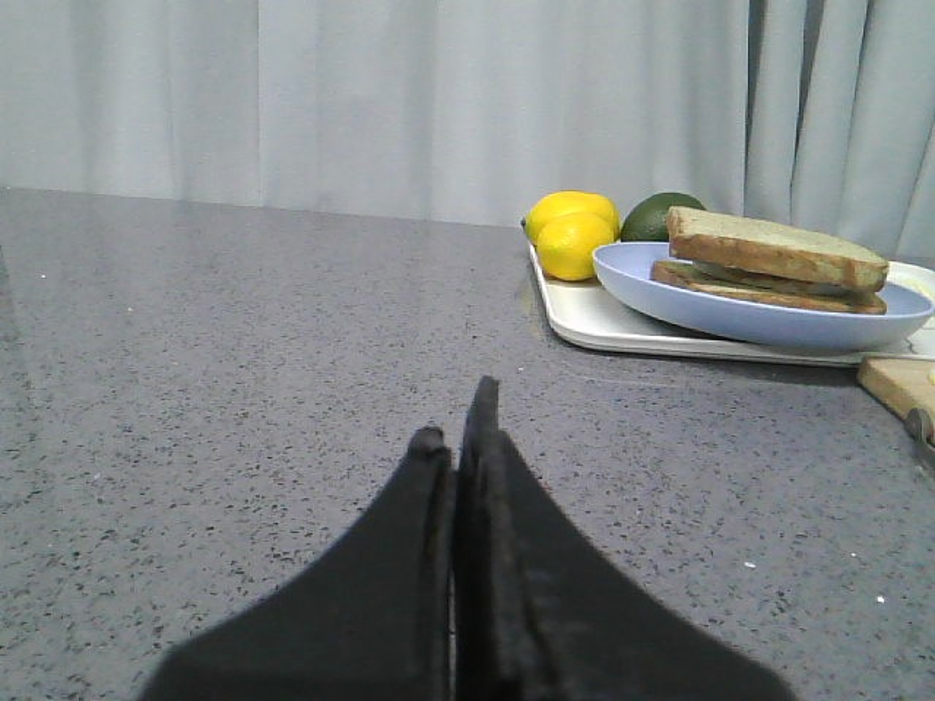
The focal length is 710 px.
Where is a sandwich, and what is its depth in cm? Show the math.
Position in the image: (761, 262)
Edges: (670, 246), (884, 283)
Size in the image = √((884 - 670)² + (283 - 246)²) = 217 px
Real size ≈ 13.6 cm
Depth = focal length · real size / size in the image = 710 · 13.6 / 217 = 44.5 cm
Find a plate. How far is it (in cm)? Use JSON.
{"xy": [754, 327], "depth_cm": 42.1}
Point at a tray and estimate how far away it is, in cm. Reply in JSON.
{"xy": [582, 313], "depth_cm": 51.5}
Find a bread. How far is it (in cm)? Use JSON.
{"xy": [722, 240], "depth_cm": 47.2}
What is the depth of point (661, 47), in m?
0.722
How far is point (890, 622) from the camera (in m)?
0.243
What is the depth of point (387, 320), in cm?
47.8
